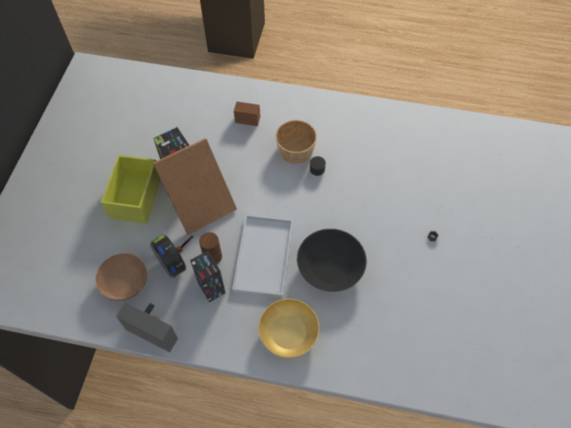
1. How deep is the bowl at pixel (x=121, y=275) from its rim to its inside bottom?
1.0 inches
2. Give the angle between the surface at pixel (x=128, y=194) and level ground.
0 degrees
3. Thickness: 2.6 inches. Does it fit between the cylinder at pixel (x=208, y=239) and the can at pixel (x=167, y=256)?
no
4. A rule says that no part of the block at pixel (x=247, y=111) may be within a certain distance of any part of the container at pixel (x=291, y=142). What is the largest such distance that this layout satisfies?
2.6 inches
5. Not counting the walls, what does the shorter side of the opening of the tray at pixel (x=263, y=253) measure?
3.7 inches
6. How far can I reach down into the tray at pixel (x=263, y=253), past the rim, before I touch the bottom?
0.4 inches
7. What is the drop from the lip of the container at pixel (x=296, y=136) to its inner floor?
1.8 inches
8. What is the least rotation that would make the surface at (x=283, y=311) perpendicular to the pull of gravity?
37 degrees
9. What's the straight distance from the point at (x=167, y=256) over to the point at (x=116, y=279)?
5.4 inches
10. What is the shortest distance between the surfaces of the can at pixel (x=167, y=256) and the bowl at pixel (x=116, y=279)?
1.1 inches
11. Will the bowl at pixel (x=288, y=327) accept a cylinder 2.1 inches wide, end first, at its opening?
yes
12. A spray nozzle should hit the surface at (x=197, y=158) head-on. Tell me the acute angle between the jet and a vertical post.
50 degrees
